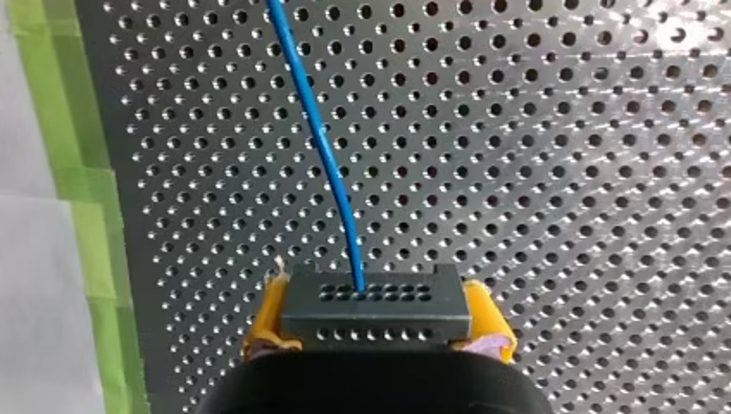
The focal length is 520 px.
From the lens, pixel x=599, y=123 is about 32.1 centimeters away.
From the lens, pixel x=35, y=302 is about 44.4 centimeters away.
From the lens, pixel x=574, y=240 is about 34.9 centimeters away.
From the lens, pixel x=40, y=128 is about 38.1 centimeters away.
